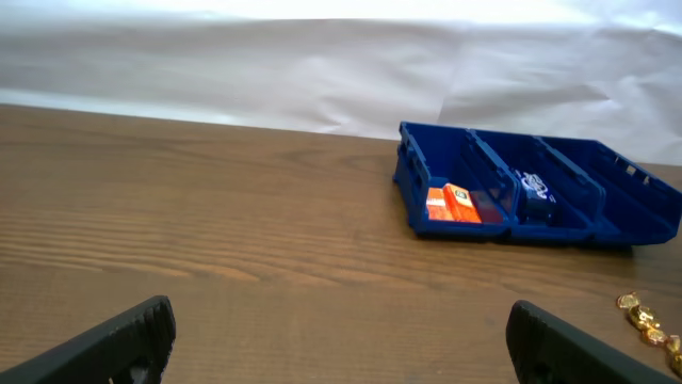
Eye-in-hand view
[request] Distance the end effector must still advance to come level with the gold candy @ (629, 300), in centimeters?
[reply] 21.0
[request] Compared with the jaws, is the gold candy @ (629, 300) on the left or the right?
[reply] right
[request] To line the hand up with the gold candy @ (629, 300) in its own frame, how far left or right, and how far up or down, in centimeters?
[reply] right by 28.7; down by 17.8
